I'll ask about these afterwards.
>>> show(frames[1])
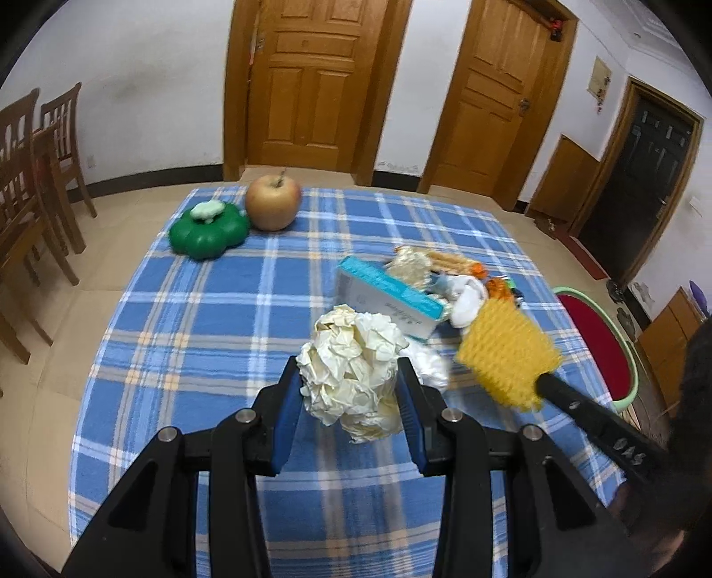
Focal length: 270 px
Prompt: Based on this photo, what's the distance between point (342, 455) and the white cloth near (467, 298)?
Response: 163 mm.

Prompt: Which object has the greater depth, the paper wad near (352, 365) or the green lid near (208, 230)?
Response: The green lid.

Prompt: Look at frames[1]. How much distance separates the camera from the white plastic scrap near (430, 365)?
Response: 186 mm.

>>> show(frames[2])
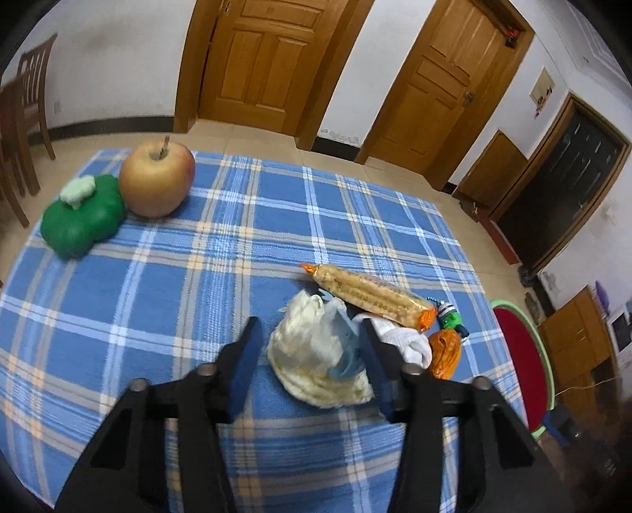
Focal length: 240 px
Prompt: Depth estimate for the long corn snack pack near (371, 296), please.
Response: 159 mm.

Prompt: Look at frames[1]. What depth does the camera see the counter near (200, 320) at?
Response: 207 mm.

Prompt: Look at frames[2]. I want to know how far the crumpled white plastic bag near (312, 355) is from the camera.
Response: 113 mm.

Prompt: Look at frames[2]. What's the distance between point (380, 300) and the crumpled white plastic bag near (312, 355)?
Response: 66 mm.

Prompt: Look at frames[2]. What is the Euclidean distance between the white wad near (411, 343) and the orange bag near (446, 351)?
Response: 35 mm.

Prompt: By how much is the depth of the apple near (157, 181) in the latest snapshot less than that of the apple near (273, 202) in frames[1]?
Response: 128 mm.

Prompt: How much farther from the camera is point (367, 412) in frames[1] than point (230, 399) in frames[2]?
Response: 39 mm.

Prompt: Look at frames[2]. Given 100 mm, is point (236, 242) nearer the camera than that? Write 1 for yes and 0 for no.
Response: 0

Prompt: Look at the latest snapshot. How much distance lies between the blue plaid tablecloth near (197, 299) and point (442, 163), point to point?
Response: 2391 mm.

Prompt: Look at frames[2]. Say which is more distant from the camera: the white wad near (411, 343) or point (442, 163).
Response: Point (442, 163).

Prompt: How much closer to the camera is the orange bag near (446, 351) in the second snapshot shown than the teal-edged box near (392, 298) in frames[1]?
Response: 57 mm.

